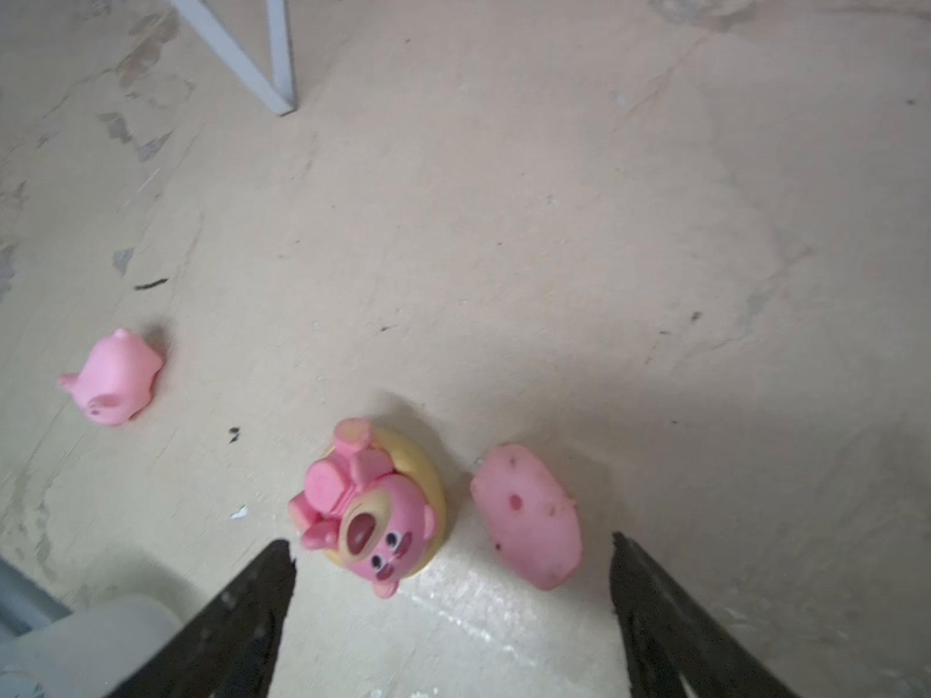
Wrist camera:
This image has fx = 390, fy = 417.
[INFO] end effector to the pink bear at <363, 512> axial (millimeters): 39
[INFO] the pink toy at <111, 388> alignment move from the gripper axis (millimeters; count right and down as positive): (-171, 22)
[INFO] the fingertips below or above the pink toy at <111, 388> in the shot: below
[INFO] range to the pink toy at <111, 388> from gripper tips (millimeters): 204
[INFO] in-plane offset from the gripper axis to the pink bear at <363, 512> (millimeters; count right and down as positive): (-30, 26)
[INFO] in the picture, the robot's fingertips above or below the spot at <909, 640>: above
